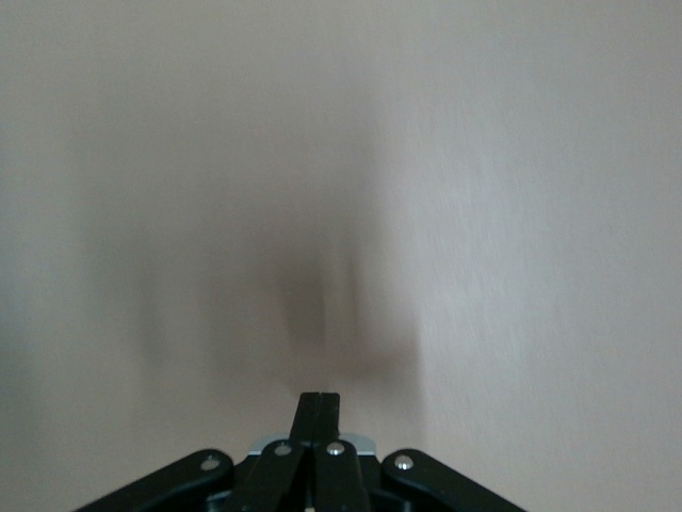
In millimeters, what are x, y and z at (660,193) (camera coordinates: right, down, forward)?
(119, -25, 154)

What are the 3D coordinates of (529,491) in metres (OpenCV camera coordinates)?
(0.075, 0.094, 0.167)

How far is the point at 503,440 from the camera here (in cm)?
16.6

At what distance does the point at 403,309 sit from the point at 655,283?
0.319ft

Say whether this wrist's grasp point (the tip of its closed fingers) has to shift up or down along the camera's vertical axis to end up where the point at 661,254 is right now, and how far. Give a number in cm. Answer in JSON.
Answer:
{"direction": "up", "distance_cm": 6.5}

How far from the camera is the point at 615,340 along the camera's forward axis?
0.160 m

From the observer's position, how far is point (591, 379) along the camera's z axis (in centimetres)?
16.2

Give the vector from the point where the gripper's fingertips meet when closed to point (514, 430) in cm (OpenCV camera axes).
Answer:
(7.9, 0.6, 0.1)

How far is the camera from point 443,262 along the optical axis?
0.162 meters

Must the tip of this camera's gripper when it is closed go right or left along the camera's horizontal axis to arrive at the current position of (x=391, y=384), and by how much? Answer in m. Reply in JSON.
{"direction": "right", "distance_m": 0.029}

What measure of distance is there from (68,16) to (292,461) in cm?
18.3

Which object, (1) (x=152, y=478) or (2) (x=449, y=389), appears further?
(2) (x=449, y=389)

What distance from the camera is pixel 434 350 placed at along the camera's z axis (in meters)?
0.165

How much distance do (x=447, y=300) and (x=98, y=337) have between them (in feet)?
0.472

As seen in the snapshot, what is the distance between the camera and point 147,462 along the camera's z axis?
174 mm

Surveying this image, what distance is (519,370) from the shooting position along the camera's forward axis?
164mm

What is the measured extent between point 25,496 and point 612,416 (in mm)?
248

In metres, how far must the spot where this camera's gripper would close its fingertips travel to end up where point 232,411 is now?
0.036

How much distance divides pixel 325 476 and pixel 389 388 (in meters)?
0.069

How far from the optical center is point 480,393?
16.5 centimetres

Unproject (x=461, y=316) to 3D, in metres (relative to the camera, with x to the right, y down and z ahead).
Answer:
(0.046, 0.022, 0.163)

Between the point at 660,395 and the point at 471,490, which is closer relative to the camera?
the point at 471,490

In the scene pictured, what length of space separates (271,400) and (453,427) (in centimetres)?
7.5

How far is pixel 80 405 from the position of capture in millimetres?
174
